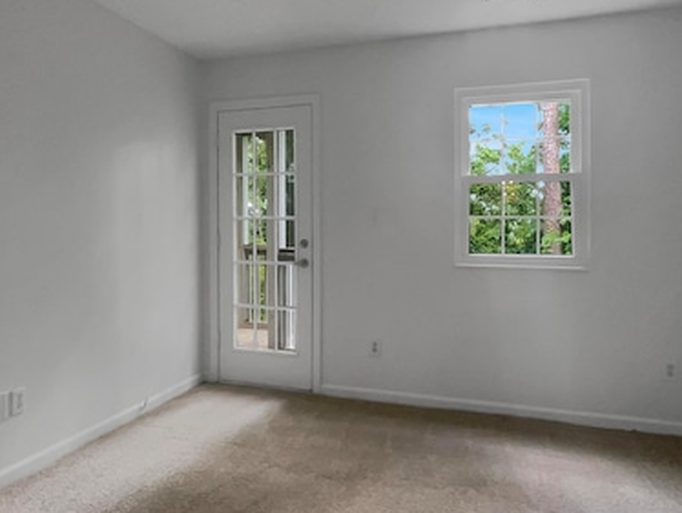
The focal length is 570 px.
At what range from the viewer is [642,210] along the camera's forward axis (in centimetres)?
352

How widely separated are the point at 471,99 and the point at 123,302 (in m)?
2.61

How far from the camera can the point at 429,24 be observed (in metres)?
3.75

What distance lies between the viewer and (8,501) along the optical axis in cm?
244

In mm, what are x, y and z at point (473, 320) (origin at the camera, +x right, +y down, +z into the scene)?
(891, 441, 3817)

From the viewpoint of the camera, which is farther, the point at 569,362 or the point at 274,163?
the point at 274,163

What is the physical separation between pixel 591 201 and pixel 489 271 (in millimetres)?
745

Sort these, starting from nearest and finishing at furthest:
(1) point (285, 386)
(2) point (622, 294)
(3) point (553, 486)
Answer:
(3) point (553, 486) < (2) point (622, 294) < (1) point (285, 386)

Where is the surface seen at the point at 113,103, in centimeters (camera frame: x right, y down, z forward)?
(-136, -90, 348)

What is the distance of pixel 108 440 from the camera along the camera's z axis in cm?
320

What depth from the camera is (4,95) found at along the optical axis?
2.72 metres

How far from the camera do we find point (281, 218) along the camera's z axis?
170 inches

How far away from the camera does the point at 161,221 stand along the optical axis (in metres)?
3.95

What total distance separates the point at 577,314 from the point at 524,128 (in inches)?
49.6

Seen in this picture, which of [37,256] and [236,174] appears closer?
[37,256]

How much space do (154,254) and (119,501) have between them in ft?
5.93

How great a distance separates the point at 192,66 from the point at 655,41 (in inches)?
122

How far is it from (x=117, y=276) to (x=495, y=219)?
2.46 meters

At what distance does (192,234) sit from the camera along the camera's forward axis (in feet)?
14.2

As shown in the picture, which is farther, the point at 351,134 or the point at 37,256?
the point at 351,134

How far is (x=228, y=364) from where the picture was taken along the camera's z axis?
444 centimetres

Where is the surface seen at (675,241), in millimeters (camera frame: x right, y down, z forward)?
(2008, -76, 3458)

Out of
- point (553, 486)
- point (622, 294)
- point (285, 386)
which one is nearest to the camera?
point (553, 486)
